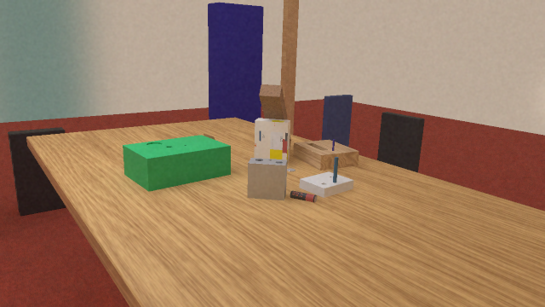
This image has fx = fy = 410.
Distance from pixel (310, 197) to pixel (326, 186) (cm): 5 centimetres
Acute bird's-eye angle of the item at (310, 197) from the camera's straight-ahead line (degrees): 64°
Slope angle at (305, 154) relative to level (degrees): 90°
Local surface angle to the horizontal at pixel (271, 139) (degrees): 90°
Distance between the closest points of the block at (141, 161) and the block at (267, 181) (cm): 11 centimetres
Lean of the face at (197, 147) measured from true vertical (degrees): 88°
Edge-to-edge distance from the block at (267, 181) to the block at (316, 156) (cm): 18 centimetres
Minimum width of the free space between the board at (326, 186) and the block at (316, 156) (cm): 7 centimetres
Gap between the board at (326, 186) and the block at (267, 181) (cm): 5 centimetres
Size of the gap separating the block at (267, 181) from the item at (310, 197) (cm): 1 centimetre
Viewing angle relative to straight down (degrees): 75°
